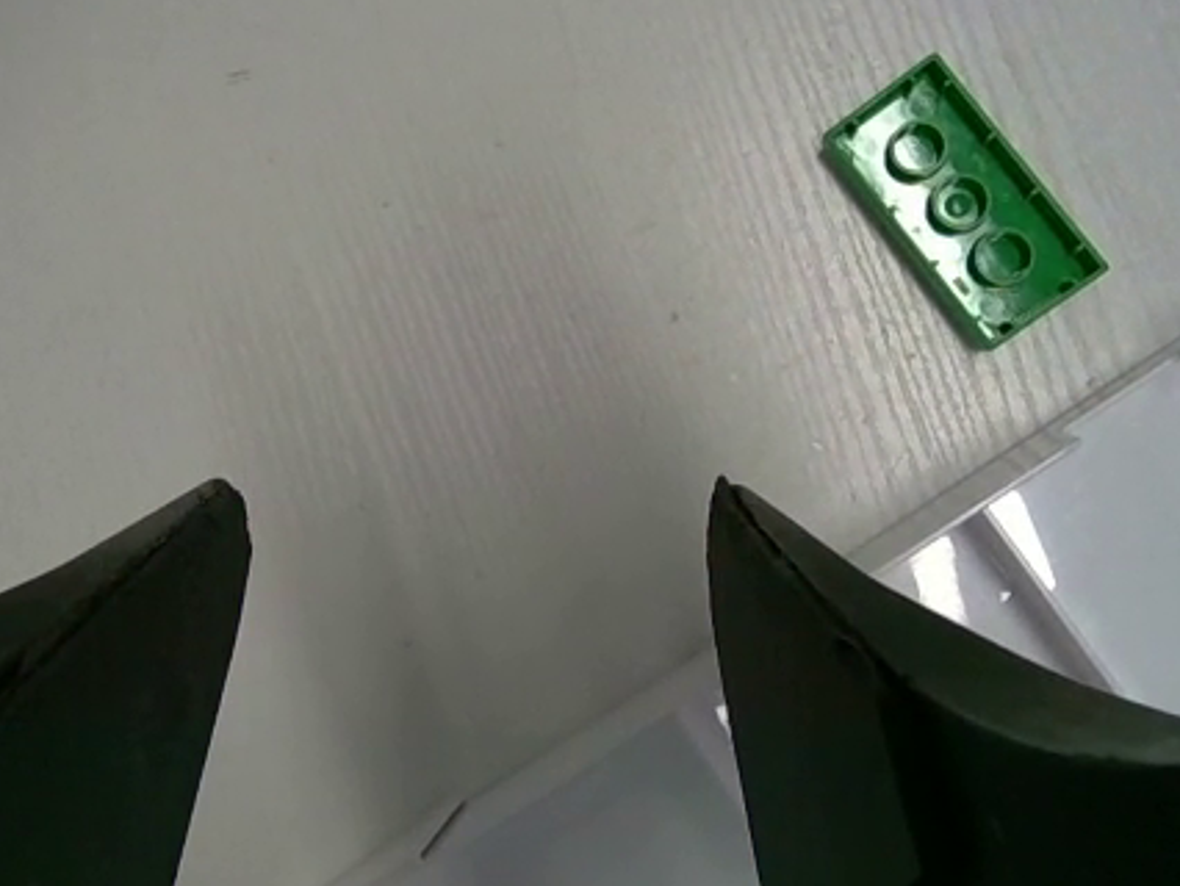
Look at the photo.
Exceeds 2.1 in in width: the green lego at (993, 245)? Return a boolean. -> false
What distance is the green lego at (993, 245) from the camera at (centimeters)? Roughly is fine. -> around 25 cm
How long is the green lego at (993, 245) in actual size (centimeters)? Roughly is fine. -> around 6 cm
